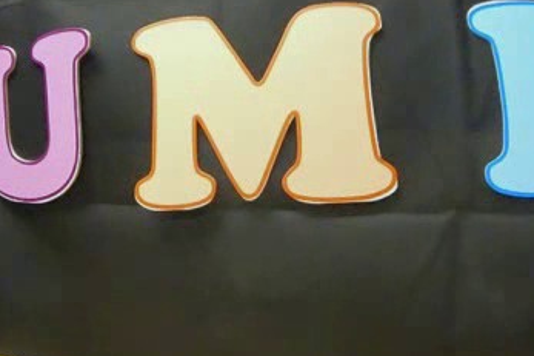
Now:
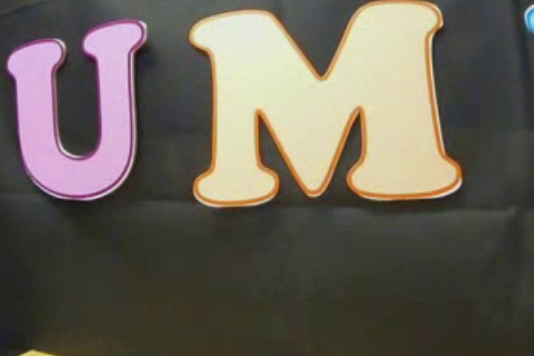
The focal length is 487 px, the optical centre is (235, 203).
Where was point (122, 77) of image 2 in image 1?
[68, 84]
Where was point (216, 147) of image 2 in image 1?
[156, 151]
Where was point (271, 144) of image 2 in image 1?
[209, 148]
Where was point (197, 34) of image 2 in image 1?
[139, 41]
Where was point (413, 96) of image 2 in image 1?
[349, 99]
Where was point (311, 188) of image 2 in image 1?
[247, 192]
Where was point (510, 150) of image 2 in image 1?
[449, 152]
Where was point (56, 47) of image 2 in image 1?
[7, 53]
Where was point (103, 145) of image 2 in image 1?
[51, 150]
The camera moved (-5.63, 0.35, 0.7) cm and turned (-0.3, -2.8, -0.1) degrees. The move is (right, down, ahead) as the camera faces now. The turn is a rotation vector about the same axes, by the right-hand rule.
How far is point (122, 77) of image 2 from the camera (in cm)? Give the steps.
Match in image 1: (68, 84)
Lens distortion: too large to triangulate
Depth ~ 75.0 cm
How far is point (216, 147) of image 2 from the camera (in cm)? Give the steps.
Match in image 1: (156, 151)
Lens distortion: too large to triangulate
Depth ~ 72.1 cm
